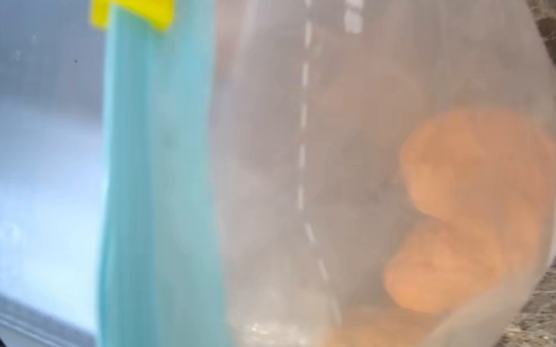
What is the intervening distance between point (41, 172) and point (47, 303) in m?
0.105

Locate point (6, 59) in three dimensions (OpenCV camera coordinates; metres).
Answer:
(-0.209, -0.079, 0.310)

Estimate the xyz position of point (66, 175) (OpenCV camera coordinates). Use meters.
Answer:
(-0.167, 0.003, 0.305)

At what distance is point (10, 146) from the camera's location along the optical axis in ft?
1.027

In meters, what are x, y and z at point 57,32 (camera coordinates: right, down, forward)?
(-0.164, -0.096, 0.301)

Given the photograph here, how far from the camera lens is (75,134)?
30.1cm

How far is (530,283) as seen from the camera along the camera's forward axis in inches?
9.44

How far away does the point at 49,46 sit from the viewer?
303 mm

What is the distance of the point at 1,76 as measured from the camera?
31.1cm

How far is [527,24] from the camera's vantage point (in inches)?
9.46

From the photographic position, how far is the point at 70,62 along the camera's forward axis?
0.984 ft

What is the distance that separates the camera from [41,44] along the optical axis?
30.4 centimetres

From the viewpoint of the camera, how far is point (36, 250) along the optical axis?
314mm
